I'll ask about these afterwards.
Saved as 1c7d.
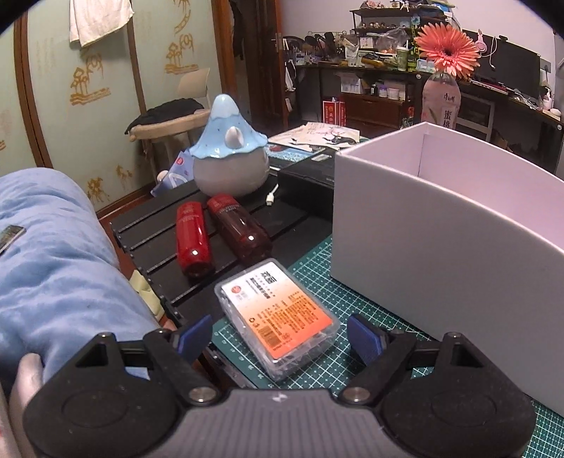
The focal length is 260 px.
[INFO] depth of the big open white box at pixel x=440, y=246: 13.6 cm
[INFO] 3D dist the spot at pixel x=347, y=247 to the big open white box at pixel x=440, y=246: 7.6 cm
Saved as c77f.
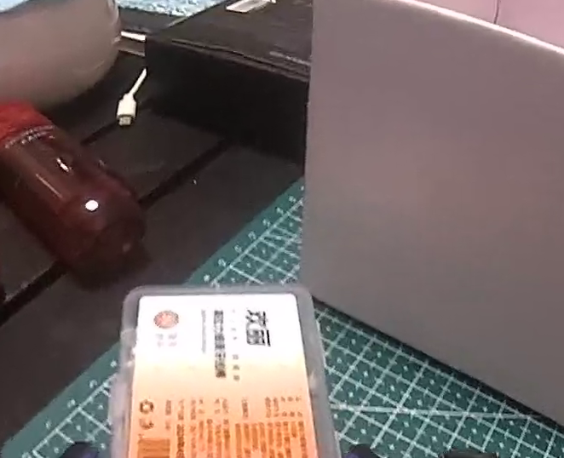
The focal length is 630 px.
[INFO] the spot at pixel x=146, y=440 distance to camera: 12.8 cm
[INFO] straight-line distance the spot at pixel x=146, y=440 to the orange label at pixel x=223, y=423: 1.7 cm
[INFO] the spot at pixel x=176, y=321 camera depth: 15.4 cm
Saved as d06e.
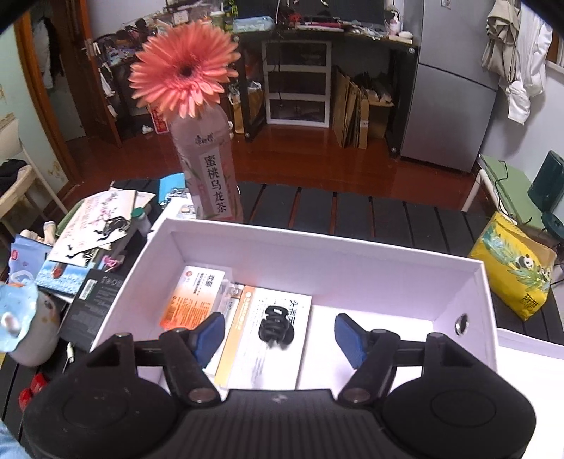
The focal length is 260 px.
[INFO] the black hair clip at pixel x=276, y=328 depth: 22.5 cm
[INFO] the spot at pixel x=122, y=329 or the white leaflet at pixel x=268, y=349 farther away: The white leaflet at pixel x=268, y=349
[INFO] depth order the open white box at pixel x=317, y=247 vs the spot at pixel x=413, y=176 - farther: The spot at pixel x=413, y=176
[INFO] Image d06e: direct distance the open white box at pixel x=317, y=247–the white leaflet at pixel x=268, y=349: 10.7 cm
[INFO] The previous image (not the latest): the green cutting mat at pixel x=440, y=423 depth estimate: 18.7 cm
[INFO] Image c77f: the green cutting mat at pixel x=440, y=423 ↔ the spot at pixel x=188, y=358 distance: 8.8 cm
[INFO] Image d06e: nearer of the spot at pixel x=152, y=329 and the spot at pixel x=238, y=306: The spot at pixel x=152, y=329
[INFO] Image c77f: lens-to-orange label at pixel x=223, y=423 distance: 13.2 cm
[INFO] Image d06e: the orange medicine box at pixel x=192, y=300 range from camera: 23.7 cm
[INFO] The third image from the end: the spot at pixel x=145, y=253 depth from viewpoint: 28.1 cm
